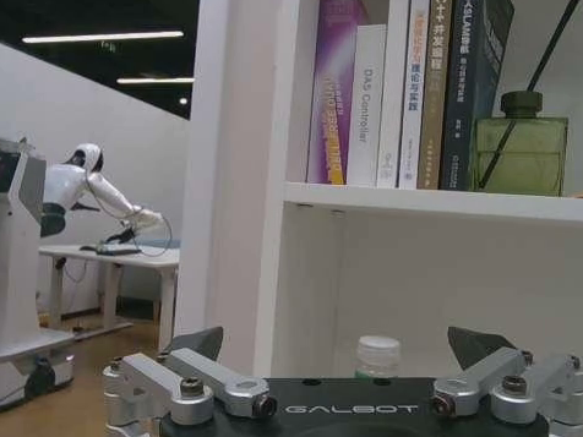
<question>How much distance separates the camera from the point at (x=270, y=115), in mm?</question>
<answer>711 mm</answer>
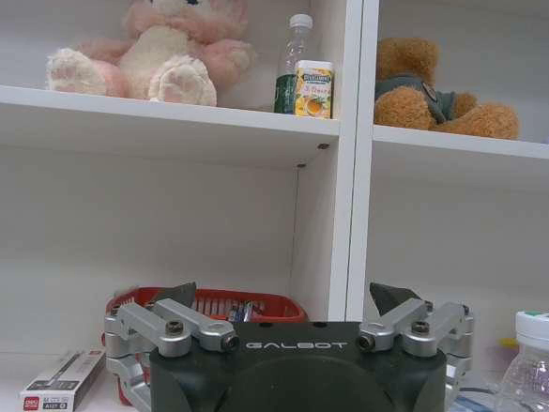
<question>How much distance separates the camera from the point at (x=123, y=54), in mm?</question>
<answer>507 mm</answer>
